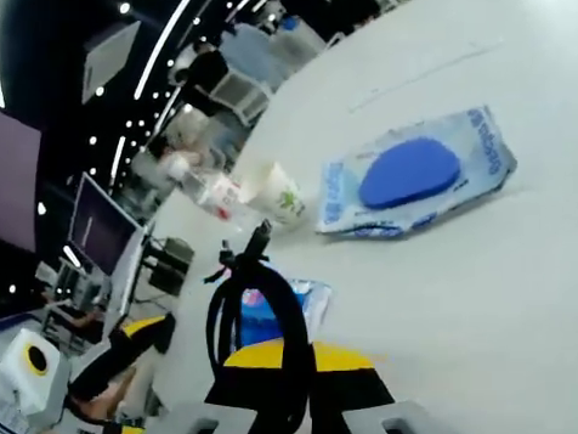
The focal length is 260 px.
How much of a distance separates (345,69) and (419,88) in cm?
32.4

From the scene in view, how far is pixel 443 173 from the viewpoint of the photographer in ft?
0.65

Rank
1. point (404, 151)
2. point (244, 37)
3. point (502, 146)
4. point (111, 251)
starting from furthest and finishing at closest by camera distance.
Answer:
point (244, 37) > point (111, 251) > point (404, 151) > point (502, 146)

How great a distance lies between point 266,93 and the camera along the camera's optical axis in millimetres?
2219

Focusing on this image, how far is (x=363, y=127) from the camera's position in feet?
1.17

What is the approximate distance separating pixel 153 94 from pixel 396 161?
5532 mm

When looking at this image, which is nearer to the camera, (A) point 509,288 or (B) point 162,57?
(A) point 509,288

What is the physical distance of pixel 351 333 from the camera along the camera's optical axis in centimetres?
19.9

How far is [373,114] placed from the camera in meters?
0.36

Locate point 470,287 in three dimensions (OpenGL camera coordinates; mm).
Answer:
(127, -48, -143)

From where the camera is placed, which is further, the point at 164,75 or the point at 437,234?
the point at 164,75

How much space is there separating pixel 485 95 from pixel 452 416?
1.017ft

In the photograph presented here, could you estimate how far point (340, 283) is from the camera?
239 mm

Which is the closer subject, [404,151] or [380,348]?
[380,348]

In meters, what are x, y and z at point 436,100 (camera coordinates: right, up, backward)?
(0.186, 0.152, -0.265)

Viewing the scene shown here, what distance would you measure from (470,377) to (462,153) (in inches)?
7.37

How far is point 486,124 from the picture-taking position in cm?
17.2

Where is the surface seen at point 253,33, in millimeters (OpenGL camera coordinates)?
(-406, 2014, -2284)

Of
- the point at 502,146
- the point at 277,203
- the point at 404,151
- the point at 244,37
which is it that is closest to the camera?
the point at 502,146

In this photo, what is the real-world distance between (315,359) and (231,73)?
246.0cm

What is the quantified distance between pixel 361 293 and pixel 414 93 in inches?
11.32

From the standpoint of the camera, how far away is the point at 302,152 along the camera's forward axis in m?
0.46

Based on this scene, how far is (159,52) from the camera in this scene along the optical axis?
141.33 inches
